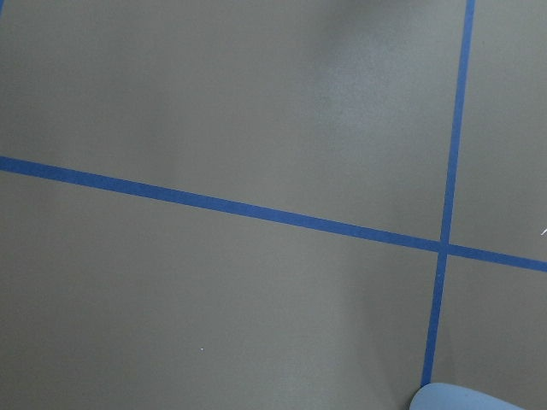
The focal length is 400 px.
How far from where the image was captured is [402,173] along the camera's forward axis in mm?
362

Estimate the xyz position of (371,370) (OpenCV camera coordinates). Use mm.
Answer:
(85, 142, 345)

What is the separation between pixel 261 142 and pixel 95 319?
18.4 cm

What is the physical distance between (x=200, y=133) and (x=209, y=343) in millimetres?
165

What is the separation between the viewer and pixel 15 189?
0.912 feet

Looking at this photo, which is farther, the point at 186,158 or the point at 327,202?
the point at 327,202

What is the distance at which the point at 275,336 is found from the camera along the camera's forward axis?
324 mm

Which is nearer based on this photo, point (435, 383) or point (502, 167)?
point (435, 383)

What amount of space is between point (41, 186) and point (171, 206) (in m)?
0.091

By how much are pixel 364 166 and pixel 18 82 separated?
0.906 feet

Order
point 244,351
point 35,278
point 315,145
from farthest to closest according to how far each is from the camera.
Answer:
point 315,145, point 244,351, point 35,278

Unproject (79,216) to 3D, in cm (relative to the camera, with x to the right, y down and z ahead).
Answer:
(-14.1, 0.7, 28.8)

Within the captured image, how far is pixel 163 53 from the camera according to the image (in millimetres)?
309

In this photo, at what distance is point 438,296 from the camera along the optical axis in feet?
1.203

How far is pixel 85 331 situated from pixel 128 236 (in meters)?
0.074

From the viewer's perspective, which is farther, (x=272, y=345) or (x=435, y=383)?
(x=435, y=383)

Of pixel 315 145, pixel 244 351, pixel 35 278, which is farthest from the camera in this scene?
pixel 315 145

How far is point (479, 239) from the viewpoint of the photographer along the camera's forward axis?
382 millimetres

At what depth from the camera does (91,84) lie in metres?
0.294

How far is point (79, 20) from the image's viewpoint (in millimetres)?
294

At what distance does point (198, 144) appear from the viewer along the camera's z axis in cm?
31.3

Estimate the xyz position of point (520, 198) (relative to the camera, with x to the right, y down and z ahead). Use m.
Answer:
(0.247, -0.009, 0.397)
